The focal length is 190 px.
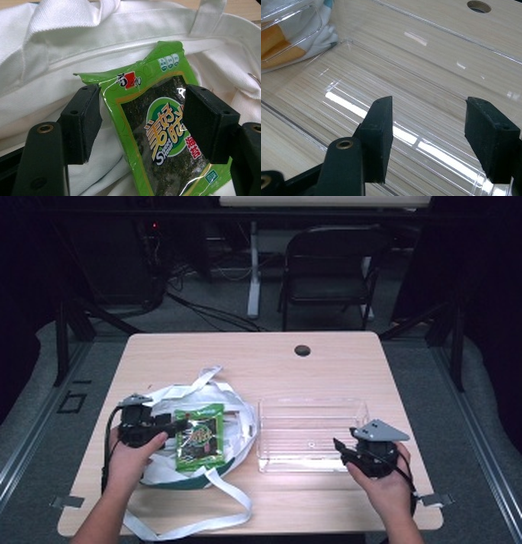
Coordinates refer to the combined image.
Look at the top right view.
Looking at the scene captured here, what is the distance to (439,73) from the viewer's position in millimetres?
261

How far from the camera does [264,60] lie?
0.770 ft

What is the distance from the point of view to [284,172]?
0.603 feet

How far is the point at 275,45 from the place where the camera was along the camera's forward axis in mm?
232

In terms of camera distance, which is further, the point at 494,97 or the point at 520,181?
the point at 494,97

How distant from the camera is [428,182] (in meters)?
0.177

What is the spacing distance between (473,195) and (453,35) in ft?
0.798

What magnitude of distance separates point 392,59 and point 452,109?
11.0cm

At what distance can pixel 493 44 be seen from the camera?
0.303 metres

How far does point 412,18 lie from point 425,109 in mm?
190

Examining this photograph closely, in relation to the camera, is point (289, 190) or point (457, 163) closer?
point (289, 190)

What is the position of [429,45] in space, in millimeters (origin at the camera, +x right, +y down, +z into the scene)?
(59, -82, 296)

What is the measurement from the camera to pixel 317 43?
267mm

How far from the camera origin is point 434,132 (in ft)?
0.683

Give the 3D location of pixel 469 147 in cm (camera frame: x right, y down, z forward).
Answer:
(8.3, 5.2, 19.7)

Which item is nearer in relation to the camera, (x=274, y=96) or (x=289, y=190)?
(x=289, y=190)

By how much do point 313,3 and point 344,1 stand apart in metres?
0.143
